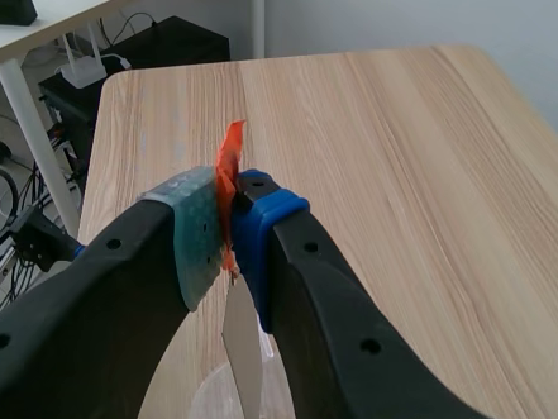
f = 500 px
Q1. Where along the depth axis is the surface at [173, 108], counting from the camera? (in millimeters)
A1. 685 millimeters.

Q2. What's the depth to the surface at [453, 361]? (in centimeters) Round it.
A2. 44 centimeters.

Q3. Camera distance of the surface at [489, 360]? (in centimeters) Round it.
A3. 44 centimeters.

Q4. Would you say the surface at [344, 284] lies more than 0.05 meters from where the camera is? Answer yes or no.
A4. Yes.

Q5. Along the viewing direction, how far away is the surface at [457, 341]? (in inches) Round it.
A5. 18 inches.

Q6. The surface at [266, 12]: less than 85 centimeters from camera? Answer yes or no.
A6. No.

